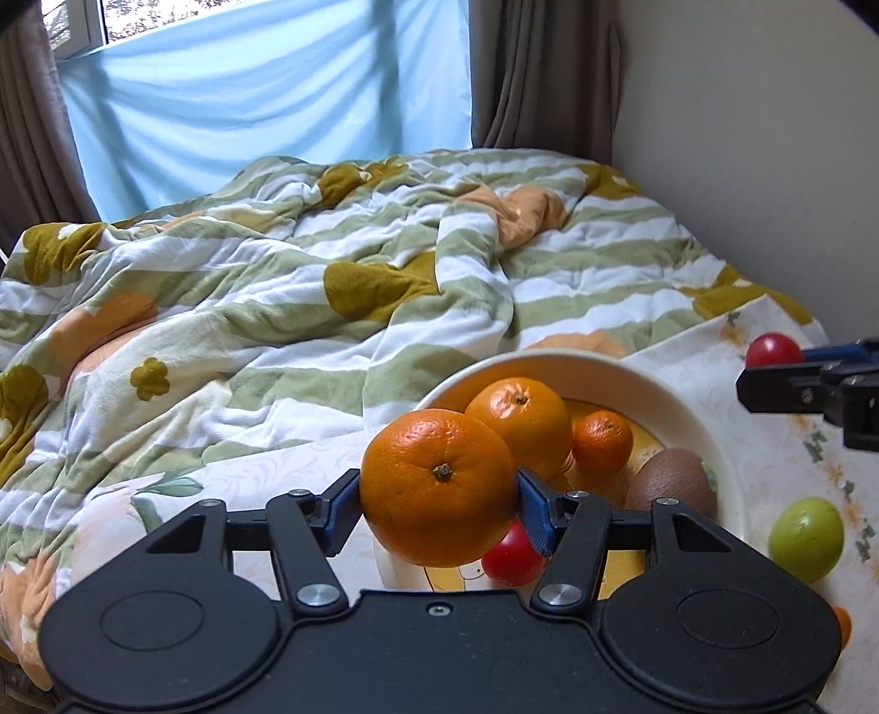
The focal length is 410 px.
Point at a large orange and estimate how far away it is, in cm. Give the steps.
Pixel: (438, 477)
Edge pixels: (359, 488), (517, 488)
Size in the image = 517 - 359 = 158 px
Actual size ≈ 4.9 cm
Distance = focal length × actual size / size in the image = 410 × 4.9 / 158 = 12.7 cm
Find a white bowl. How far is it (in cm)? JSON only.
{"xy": [590, 378], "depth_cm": 23.7}
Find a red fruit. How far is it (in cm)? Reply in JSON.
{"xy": [773, 348], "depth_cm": 12.1}
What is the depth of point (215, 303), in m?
0.608
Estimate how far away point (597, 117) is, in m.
1.004
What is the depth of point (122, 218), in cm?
100.2
